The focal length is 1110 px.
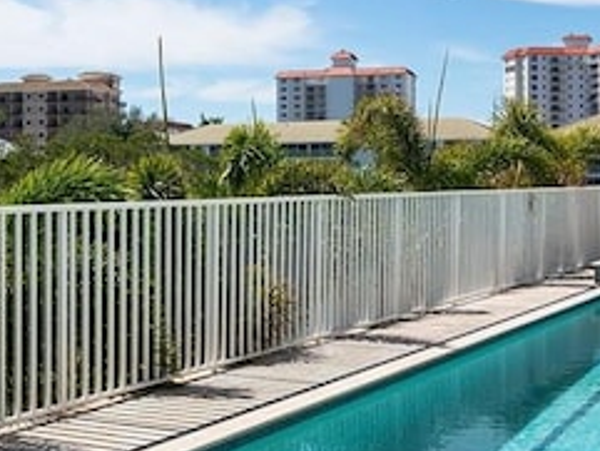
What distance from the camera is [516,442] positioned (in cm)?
719

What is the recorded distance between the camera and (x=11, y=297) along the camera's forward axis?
6329mm

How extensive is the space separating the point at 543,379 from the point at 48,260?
4.71 m

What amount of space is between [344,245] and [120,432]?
4.69m

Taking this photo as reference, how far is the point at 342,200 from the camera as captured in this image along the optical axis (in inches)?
414

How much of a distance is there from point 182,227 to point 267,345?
5.85 ft

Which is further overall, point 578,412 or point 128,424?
point 578,412

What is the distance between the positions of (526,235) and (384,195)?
536 centimetres

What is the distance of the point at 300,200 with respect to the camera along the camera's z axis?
32.1 feet

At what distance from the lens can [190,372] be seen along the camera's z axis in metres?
8.25

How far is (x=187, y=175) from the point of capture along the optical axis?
10149mm

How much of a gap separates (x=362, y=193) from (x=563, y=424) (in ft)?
16.1

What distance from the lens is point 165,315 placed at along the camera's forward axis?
7.92 meters

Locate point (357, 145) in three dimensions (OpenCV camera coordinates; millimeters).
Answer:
(905, -1288, 18205)

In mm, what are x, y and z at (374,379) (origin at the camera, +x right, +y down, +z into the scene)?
(542, 1143, 8290)

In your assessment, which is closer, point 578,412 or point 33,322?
point 33,322

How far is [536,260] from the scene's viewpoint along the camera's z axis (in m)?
16.8

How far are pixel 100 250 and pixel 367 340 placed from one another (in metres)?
3.87

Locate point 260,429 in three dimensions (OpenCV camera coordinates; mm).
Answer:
(-245, 1233, 6692)

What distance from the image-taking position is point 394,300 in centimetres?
1184
